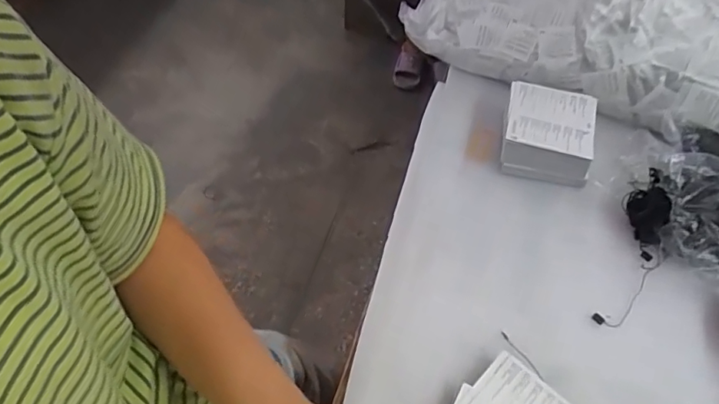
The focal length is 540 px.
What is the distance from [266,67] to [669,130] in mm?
1688

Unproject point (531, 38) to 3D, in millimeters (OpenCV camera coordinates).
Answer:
(200, -190, 625)

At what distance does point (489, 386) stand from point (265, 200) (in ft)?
4.050

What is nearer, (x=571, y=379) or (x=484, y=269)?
(x=571, y=379)

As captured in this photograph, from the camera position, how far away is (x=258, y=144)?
1.948m

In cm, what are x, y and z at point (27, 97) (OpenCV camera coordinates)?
(-14.2, -4.5, 23.0)

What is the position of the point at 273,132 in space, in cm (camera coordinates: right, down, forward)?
(-30.4, -24.5, 189.5)

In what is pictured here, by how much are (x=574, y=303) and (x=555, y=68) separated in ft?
0.934

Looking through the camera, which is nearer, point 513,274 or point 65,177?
point 65,177

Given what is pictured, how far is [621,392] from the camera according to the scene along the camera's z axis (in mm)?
453

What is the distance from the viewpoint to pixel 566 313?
492 mm

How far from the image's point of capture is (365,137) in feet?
5.483

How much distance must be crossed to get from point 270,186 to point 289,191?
60 mm

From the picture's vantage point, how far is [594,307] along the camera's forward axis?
1.622 ft

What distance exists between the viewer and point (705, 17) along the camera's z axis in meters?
0.620

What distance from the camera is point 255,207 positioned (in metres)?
1.601

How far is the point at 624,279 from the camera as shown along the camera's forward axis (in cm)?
51.3

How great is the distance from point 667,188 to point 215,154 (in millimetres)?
1475

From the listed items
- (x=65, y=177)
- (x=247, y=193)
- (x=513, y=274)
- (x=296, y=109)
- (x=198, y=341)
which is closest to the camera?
(x=65, y=177)

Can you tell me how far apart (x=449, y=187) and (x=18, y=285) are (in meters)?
0.426

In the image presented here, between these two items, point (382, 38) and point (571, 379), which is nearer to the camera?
point (571, 379)

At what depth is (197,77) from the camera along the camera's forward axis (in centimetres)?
195.8

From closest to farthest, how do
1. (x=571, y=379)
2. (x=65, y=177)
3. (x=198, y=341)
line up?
1. (x=65, y=177)
2. (x=198, y=341)
3. (x=571, y=379)
